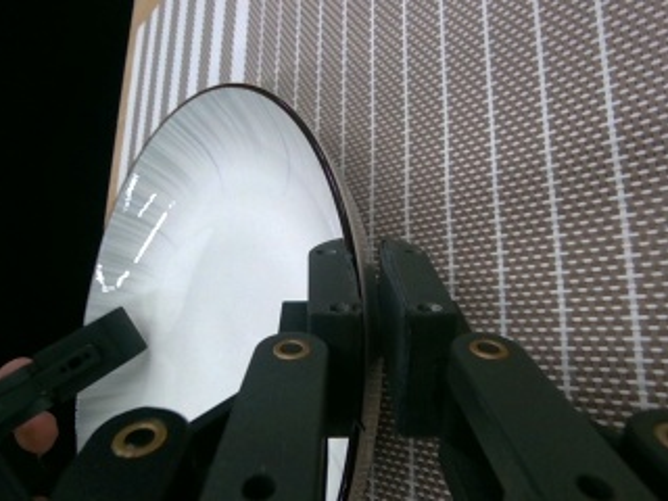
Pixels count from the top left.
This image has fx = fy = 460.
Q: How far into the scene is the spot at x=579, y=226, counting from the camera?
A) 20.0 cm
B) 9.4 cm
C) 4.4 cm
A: B
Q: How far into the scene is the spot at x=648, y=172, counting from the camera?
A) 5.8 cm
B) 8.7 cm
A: B
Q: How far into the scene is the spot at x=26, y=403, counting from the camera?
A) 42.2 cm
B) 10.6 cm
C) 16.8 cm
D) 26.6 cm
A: C
